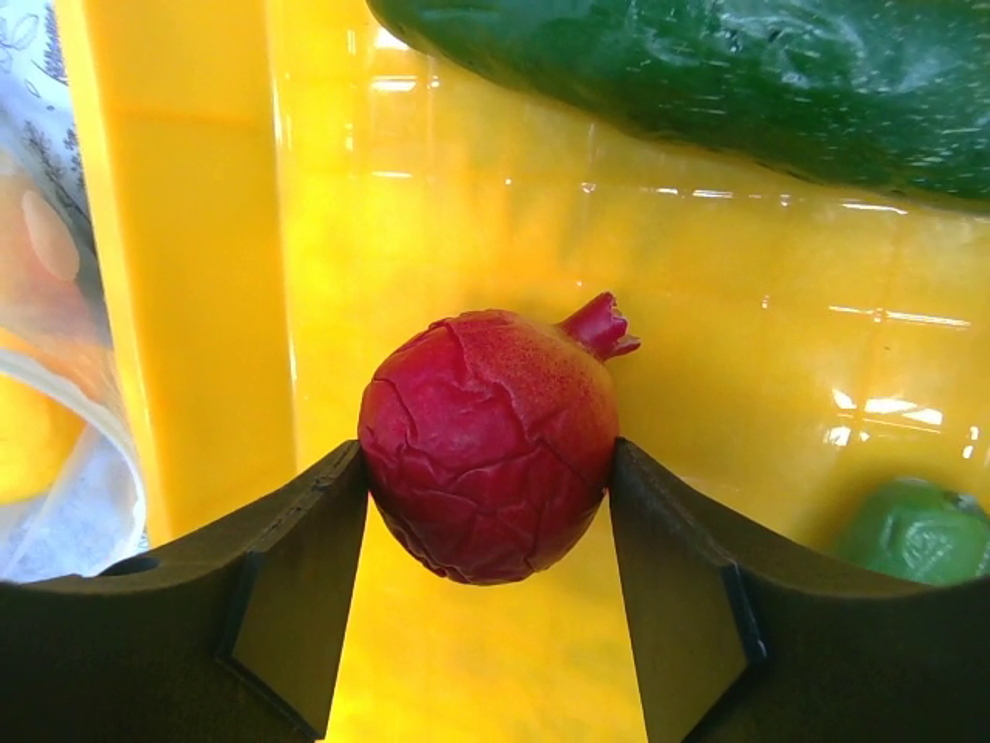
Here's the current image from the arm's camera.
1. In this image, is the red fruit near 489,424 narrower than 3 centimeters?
No.
